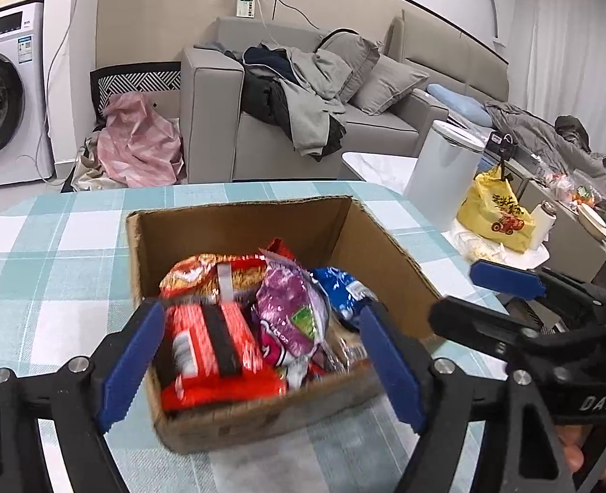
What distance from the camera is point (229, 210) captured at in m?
0.22

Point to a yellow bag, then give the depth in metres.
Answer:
(494, 211), 0.651 metres

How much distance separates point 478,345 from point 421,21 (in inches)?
92.51

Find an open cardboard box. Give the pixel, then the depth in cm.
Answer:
(241, 211), 22.8 cm

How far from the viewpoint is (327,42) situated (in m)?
1.34

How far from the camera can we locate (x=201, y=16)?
1.20 m

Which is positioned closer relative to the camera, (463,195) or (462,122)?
(463,195)

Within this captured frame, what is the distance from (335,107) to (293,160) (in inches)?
12.70

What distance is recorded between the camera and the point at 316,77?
119.0 centimetres

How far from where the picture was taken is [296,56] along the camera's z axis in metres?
1.21

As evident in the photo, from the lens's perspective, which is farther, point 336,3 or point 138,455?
point 336,3

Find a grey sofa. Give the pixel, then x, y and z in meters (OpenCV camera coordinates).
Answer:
(377, 131), at (0.361, -0.529, 1.303)

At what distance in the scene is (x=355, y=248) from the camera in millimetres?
276

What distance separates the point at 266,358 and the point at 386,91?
1.56 metres

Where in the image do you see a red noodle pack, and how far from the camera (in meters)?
[212,347], 0.153 meters

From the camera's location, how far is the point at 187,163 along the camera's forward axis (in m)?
1.11

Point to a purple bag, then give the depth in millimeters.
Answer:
(290, 313), 173 millimeters

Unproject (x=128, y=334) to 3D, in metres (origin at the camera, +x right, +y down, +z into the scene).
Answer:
(-0.056, 0.030, 0.083)

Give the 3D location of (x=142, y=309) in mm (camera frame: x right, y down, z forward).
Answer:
(-59, 25, 99)

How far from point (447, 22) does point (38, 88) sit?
9.139ft

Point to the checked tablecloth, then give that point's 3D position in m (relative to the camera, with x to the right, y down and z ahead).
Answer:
(42, 288), at (-0.261, 0.051, 0.217)

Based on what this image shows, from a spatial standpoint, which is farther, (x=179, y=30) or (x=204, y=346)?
(x=179, y=30)

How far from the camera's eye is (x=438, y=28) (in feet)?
5.47
